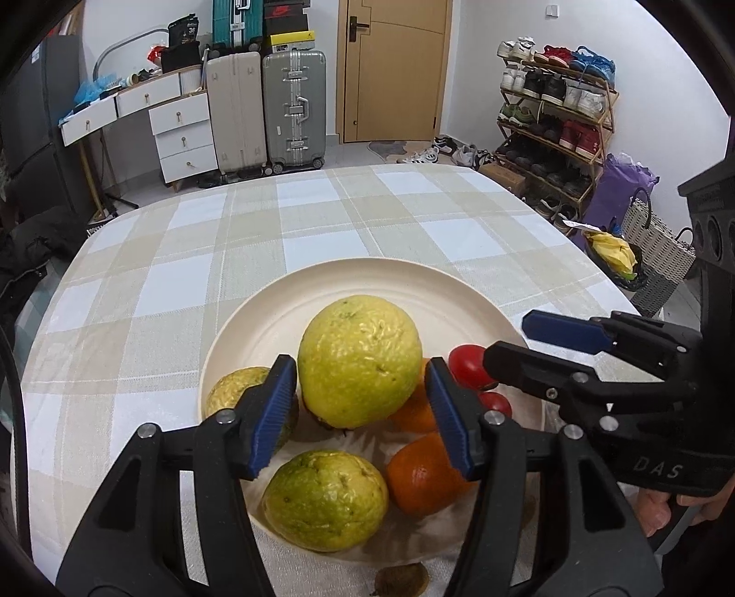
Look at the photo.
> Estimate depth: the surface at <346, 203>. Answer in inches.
15.4
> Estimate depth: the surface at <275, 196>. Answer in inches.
15.9
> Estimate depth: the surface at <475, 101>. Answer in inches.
86.3
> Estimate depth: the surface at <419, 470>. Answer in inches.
4.5
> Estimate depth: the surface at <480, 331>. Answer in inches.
8.7
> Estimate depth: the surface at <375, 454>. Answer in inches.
6.1
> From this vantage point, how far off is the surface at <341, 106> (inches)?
94.0
